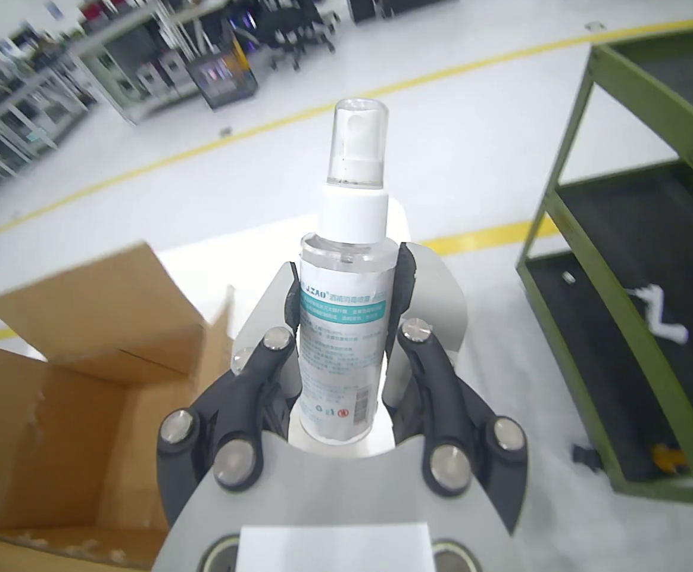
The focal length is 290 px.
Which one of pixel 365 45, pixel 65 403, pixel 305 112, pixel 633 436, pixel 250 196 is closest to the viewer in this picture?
pixel 65 403

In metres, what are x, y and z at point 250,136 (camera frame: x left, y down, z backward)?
(0.774, -1.162, -2.169)

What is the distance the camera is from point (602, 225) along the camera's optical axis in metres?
0.622

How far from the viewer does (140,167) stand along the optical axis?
8.033 feet

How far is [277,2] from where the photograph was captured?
2509 millimetres

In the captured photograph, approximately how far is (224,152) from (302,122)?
654mm

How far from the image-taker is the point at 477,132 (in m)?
1.522

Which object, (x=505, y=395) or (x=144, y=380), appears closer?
(x=144, y=380)

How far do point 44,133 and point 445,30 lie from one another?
16.710ft

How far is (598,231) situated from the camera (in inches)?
24.31

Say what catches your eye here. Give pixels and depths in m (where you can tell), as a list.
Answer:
- green cart [580,245]: 0.607 m
- clear spray bottle [342,328]

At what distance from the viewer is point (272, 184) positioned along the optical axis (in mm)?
1780

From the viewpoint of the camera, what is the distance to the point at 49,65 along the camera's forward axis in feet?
11.756

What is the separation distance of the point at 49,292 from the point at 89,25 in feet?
13.238

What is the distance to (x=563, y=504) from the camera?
721mm

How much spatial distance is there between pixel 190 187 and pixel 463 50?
91.45 inches

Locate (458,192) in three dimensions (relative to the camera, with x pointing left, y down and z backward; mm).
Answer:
(-527, -444, -1344)

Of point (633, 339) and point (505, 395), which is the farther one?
point (505, 395)
